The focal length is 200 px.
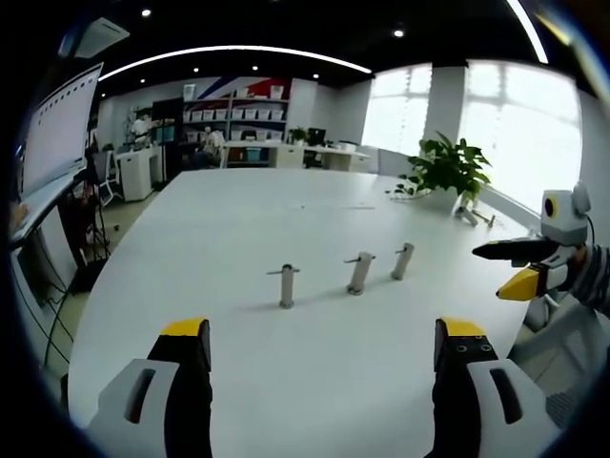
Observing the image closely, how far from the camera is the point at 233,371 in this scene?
0.508ft

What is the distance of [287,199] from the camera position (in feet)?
2.02

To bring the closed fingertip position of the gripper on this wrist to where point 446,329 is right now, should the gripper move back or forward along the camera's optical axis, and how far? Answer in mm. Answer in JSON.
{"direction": "back", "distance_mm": 31}

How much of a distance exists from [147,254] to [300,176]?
0.78 meters

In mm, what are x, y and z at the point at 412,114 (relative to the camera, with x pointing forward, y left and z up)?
(2775, -1635, 2043)

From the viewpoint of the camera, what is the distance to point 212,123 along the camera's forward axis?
3.99 meters

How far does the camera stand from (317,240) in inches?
16.36

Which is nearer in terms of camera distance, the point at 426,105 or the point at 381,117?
the point at 426,105

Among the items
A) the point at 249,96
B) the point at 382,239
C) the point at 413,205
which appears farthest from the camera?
the point at 249,96

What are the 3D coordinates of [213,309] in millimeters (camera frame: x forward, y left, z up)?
(221, 132, -97)

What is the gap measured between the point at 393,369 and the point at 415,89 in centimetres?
394.3

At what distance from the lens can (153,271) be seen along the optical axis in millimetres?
247

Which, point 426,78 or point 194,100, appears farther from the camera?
point 194,100

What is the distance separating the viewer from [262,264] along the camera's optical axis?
1.052 feet

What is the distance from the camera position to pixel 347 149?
370.7 cm

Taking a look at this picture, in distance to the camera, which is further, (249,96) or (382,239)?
(249,96)

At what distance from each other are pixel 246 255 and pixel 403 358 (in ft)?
0.95

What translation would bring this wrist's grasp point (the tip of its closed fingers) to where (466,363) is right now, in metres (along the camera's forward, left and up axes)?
(-0.062, -0.059, 0.004)

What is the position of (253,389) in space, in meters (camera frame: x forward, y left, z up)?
(0.143, 0.061, -0.149)

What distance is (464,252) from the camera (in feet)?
1.52

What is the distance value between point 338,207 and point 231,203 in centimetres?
32.2

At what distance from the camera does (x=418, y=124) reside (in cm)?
269.1

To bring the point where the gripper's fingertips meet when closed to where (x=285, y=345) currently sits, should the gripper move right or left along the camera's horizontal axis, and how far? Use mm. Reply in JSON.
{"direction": "left", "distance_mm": 39}

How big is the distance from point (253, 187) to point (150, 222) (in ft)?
1.30

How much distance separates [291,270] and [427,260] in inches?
12.84

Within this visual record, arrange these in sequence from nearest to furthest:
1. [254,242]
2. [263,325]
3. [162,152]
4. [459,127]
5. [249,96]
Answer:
1. [263,325]
2. [254,242]
3. [459,127]
4. [162,152]
5. [249,96]

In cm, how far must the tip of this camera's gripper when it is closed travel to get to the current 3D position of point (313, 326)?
12.4
